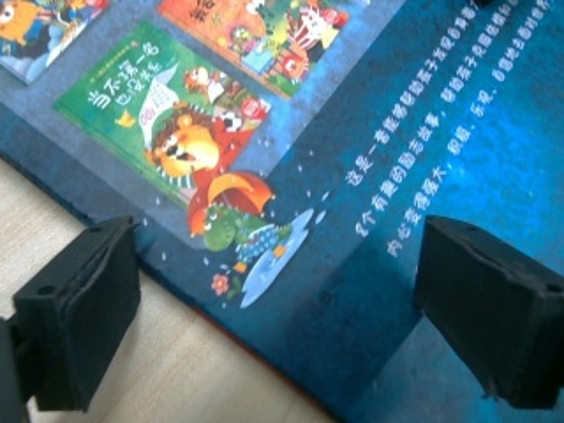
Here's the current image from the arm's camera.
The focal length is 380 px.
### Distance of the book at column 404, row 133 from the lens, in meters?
0.125 m.

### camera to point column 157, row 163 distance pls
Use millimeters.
102 mm.

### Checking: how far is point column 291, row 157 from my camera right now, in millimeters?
111 mm.

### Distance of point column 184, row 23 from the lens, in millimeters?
124 mm.

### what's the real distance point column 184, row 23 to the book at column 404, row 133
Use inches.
3.2 in.

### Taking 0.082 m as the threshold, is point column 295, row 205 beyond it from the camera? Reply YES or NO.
YES.

